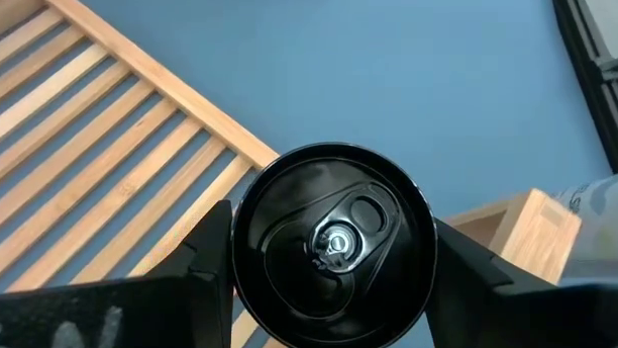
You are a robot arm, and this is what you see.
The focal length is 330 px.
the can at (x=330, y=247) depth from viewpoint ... 0.09 m
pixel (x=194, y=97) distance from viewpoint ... 0.26 m
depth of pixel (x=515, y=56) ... 0.36 m
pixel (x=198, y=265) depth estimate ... 0.06 m
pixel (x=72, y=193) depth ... 0.24 m
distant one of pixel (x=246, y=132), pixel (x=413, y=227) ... Pixel (x=246, y=132)
